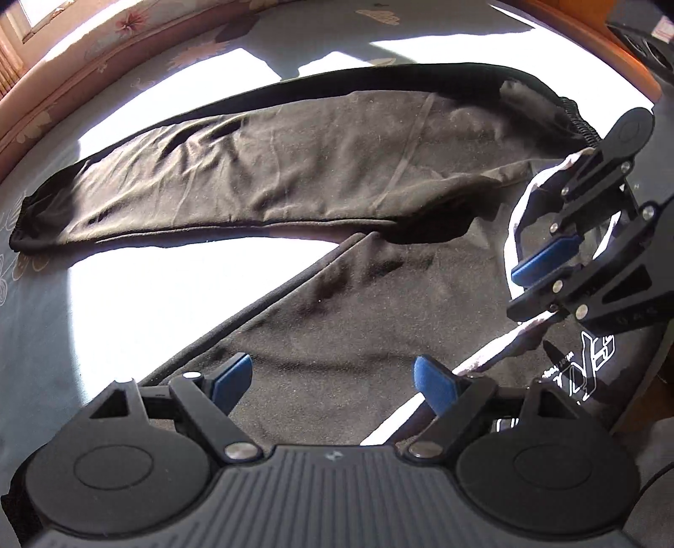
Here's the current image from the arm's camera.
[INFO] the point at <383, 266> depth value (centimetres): 24.3
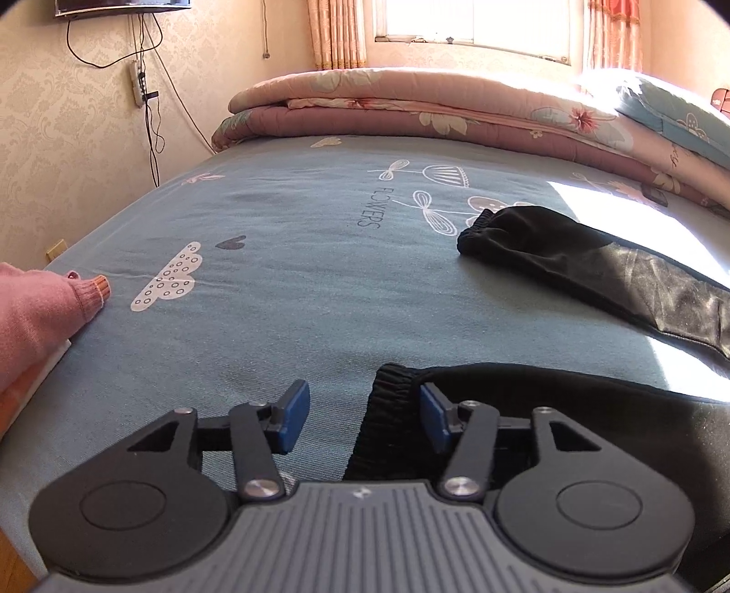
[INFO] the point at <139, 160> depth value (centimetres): 106.8
